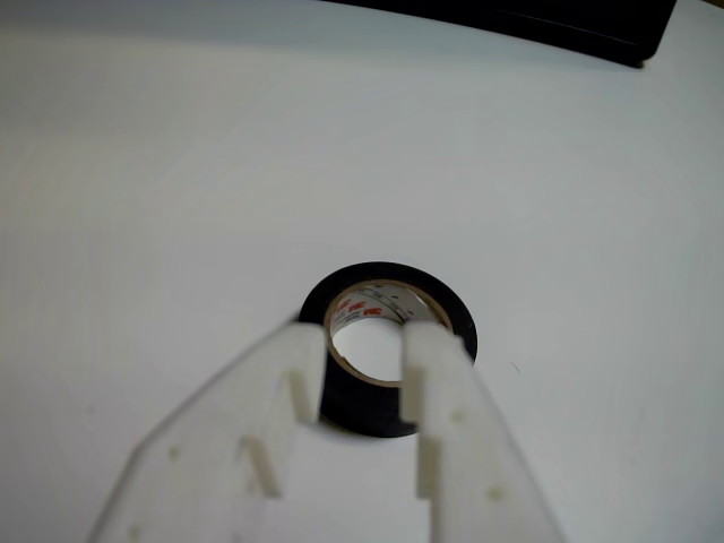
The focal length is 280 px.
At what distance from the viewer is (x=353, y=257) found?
0.200m

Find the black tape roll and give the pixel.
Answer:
(388, 398)

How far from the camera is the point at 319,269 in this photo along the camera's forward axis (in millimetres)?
195
